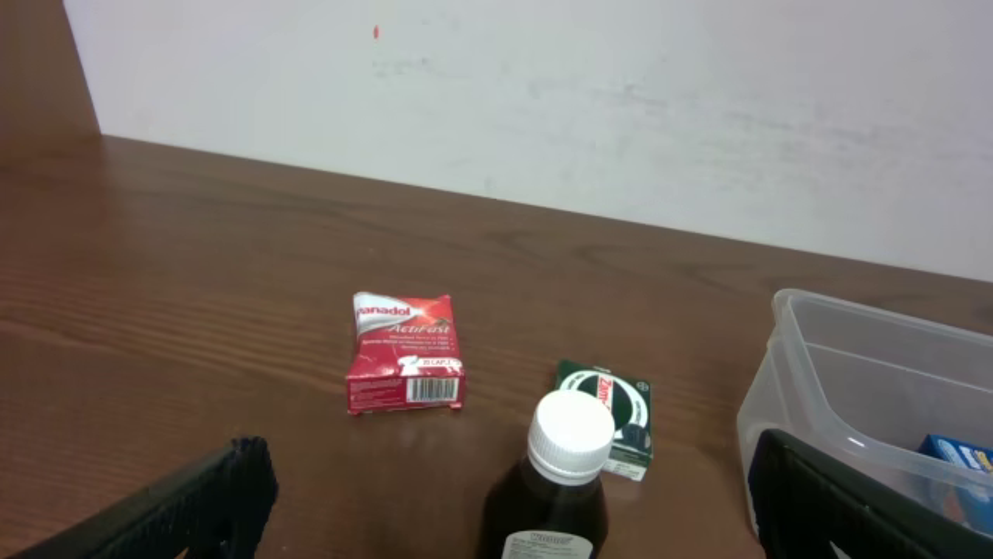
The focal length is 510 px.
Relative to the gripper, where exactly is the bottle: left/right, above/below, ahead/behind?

1.8 cm to the right; 8.4 cm down; 5.9 cm forward

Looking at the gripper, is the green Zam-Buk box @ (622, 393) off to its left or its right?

right

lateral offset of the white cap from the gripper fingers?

2.5 cm to the right

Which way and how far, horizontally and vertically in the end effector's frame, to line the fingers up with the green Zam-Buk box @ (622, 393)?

7.7 cm to the right; 13.1 cm down

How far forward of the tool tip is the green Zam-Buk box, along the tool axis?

approx. 18.3 cm

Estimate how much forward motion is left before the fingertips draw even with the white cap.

approx. 6.2 cm

